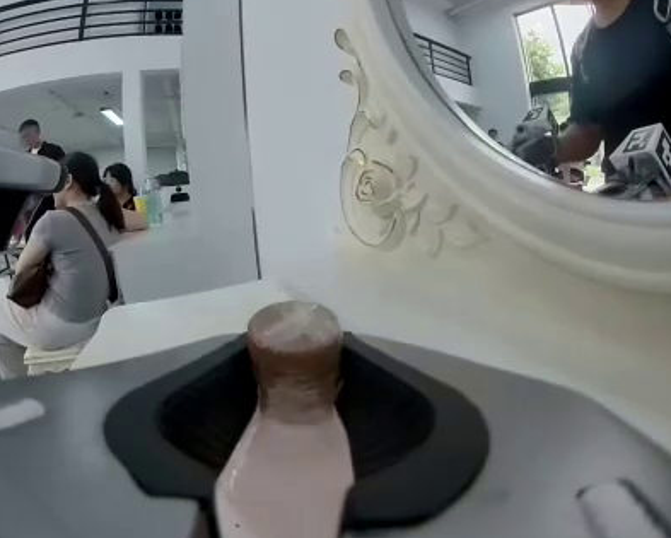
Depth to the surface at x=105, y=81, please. 171.2 cm.
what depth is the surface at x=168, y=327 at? 36.0 cm.
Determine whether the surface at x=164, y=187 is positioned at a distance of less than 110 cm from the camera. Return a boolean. False
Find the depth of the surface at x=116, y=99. 222.9 cm.
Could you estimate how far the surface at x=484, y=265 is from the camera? 23.0 cm.
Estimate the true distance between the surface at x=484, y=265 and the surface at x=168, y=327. 42.4 cm.
